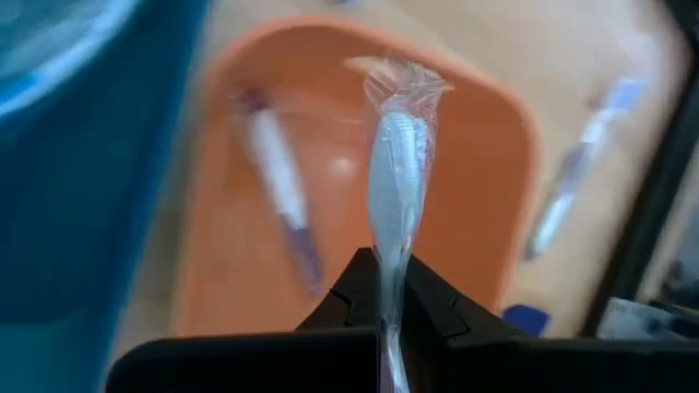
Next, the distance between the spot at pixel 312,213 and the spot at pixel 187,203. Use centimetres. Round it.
Approx. 6 cm
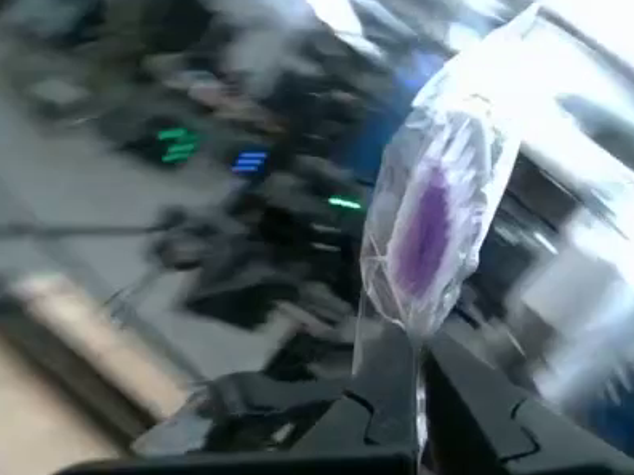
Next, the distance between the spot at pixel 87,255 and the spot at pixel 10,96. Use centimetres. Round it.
Approx. 204 cm
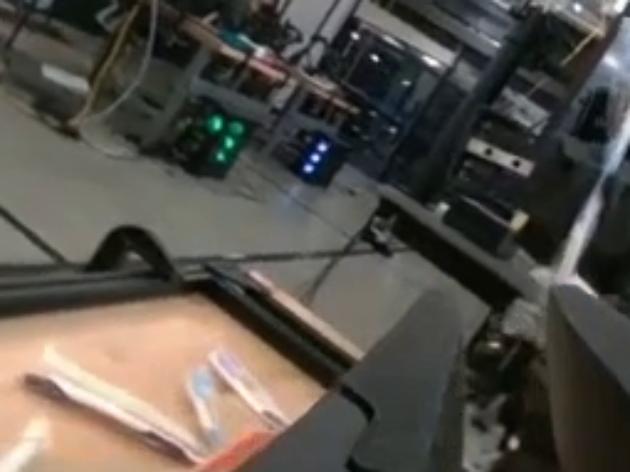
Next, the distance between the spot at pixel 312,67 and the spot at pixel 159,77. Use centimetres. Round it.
Approx. 100 cm
